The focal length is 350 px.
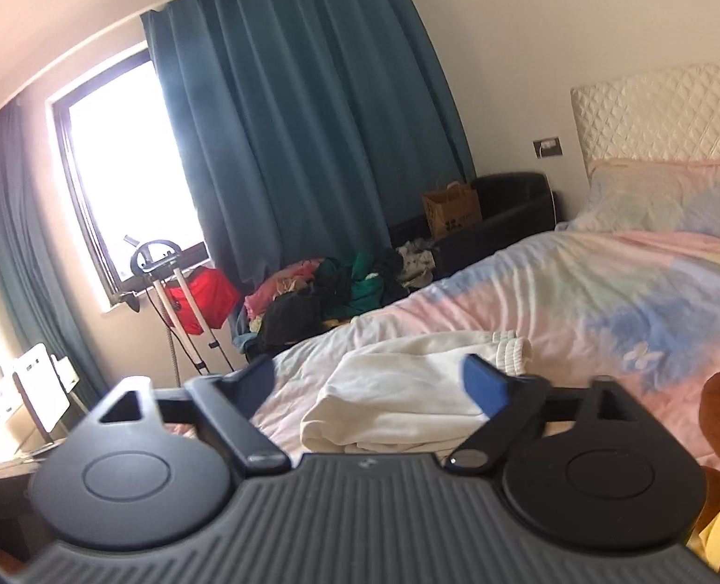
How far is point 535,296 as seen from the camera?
2.264ft

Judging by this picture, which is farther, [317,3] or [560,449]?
[317,3]

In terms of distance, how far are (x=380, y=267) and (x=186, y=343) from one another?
0.871m

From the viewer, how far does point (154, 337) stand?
1751 mm

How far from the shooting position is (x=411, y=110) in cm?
178.0

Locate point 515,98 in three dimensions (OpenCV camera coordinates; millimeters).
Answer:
(735, -916, 1348)

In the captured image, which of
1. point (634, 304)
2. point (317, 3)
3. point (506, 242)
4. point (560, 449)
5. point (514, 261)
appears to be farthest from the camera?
point (317, 3)

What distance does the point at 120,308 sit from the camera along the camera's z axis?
167.9cm

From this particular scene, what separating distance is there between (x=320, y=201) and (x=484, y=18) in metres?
1.290

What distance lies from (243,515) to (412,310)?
0.819 m

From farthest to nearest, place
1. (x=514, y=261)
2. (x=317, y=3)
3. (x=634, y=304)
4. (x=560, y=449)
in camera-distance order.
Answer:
(x=317, y=3) → (x=514, y=261) → (x=634, y=304) → (x=560, y=449)

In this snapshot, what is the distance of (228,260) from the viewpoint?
1691 millimetres

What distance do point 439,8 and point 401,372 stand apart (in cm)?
194.5

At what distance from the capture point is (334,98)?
1.650 metres

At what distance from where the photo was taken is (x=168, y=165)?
1.686m

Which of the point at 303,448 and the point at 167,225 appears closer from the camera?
the point at 303,448

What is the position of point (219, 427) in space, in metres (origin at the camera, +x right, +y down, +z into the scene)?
(-0.031, 0.030, 0.068)

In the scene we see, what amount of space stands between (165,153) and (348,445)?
1911mm

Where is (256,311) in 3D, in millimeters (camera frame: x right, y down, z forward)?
(-483, 93, 1569)

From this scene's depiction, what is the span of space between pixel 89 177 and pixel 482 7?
7.811 ft

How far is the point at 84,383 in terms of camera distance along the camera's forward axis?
1.578 m

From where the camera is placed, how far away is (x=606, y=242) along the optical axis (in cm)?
73.7

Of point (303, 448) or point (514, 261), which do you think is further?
point (514, 261)
